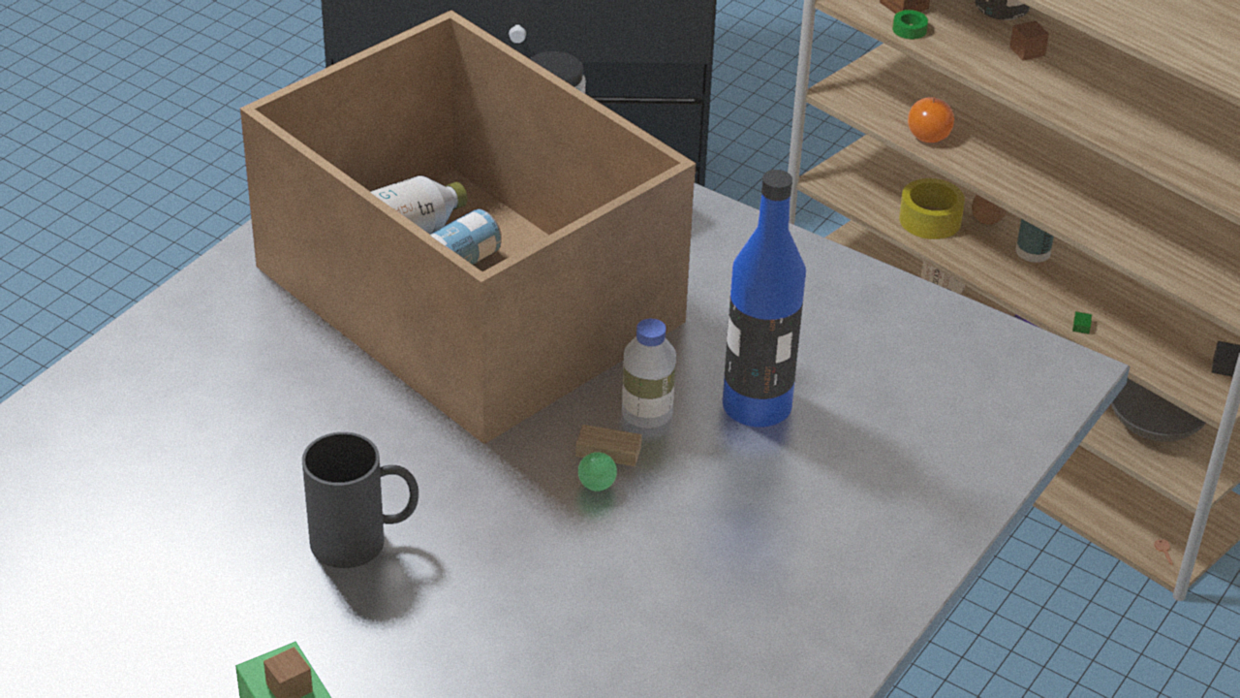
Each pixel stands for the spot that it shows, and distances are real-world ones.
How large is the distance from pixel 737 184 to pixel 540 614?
2.19 m

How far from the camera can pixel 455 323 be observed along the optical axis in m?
2.28

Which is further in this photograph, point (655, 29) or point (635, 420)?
point (655, 29)

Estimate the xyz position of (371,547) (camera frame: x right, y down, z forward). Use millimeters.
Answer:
(-246, 196, 2202)

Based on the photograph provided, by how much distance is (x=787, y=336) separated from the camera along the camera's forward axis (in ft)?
7.56

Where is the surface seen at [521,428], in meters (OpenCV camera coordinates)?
(-0.104, 0.085, 2.365)

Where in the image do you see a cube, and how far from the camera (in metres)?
(288, 675), 1.947 metres

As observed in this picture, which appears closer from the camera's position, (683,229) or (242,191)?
(683,229)

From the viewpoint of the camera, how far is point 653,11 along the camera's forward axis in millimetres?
3685

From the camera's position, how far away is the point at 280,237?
8.144 ft

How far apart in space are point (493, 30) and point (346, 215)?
1.42m

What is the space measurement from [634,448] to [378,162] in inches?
20.56

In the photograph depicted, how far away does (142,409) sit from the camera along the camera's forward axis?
237.2 centimetres

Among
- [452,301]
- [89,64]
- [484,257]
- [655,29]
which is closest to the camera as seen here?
[452,301]

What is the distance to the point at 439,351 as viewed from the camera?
2328 mm

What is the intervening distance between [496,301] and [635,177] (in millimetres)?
281

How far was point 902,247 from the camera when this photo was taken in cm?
355.2

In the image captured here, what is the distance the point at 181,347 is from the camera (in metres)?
2.45
